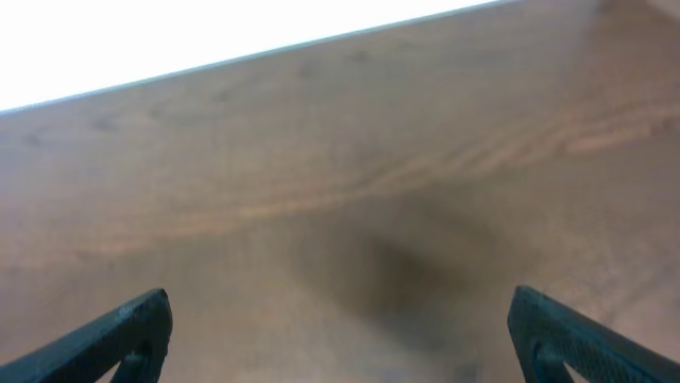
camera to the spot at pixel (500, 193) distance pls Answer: 36.5 cm
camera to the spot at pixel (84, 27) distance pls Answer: 51.0 cm
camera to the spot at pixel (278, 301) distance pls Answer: 32.7 cm
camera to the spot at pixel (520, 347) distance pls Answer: 8.9 cm
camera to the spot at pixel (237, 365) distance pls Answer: 29.8 cm
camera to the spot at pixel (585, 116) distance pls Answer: 41.1 cm
